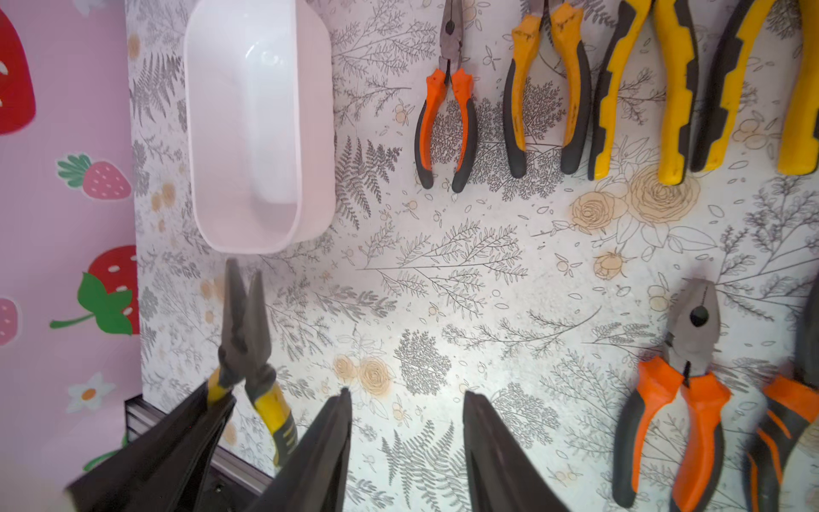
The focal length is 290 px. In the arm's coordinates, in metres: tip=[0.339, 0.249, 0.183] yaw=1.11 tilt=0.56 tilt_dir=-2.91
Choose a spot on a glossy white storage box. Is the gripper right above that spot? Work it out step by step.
Glossy white storage box: pixel (257, 45)
Spot straight below the gripper: (478, 303)
Offset right in the image ~ -0.260 m
Offset up in the image ~ 0.268 m
Image right, in the arm's axes = (cos(yaw), sin(yaw)) = (cos(1.11), sin(1.11)) = (0.445, 0.896)
Image up, in the arm's axes = (-sin(yaw), cos(yaw)) = (-0.896, 0.445)
Move = offset right * image right + offset up * image up = -0.260 * (0.445, 0.896) + 0.268 * (-0.896, 0.445) = (-0.356, -0.114) m
Target = tip + move = (0.339, 0.249) + (-0.356, -0.114) = (-0.017, 0.135) m
Length of the move = sqrt((-0.356)**2 + (-0.114)**2) = 0.374 m
Lined up (within 0.02 m)? 0.374 >= 0.02, so no
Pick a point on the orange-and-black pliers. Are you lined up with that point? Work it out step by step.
Orange-and-black pliers: pixel (450, 71)
Spot straight below the gripper: (478, 303)
Offset right in the image ~ -0.023 m
Offset up in the image ~ 0.186 m
Image right, in the arm's axes = (cos(yaw), sin(yaw)) = (cos(1.11), sin(1.11)) = (0.445, 0.896)
Image up, in the arm's axes = (-sin(yaw), cos(yaw)) = (-0.896, 0.445)
Move = offset right * image right + offset up * image up = -0.023 * (0.445, 0.896) + 0.186 * (-0.896, 0.445) = (-0.177, 0.062) m
Target = tip + move = (0.339, 0.249) + (-0.177, 0.062) = (0.162, 0.311) m
Length of the move = sqrt((-0.177)**2 + 0.062**2) = 0.188 m
Lined up (within 0.02 m)? 0.188 >= 0.02, so no
